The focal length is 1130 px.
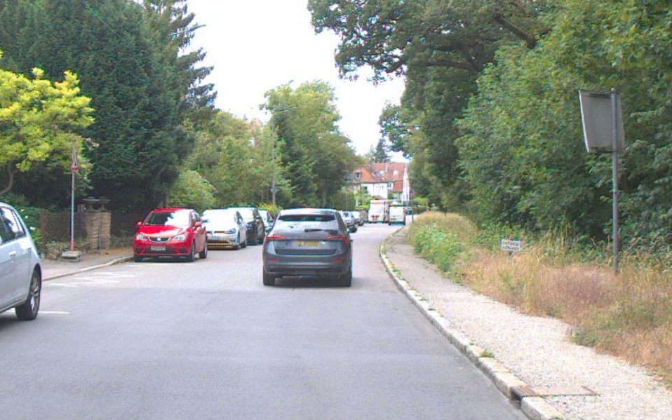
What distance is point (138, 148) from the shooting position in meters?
34.9

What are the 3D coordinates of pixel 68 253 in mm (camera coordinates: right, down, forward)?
(-6921, 1079, 29023)

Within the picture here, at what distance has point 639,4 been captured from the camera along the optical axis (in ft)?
50.9

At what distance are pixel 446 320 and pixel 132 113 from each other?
21.8m

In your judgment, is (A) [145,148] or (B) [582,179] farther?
(A) [145,148]

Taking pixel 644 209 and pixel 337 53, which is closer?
pixel 644 209

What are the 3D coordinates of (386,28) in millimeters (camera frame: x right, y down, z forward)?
(2623, -9175, 60087)

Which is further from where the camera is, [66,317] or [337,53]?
[337,53]

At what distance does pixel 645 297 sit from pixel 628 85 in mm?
9642

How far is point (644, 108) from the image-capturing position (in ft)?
68.3

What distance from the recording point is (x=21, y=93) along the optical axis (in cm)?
2864

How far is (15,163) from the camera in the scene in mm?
29848

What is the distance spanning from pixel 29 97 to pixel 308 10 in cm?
3196

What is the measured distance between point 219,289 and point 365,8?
32388mm

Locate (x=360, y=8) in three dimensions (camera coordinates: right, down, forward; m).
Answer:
(1.11, -9.02, 53.27)

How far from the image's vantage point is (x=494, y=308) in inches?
632

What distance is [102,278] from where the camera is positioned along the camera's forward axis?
23.1 m

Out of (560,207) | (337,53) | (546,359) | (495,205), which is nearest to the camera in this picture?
(546,359)

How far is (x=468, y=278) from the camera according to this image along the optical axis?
2124cm

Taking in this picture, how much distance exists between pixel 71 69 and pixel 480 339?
960 inches

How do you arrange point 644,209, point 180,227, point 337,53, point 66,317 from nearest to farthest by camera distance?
point 66,317 < point 644,209 < point 180,227 < point 337,53

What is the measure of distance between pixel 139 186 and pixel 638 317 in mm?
27729

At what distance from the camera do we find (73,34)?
34394 millimetres
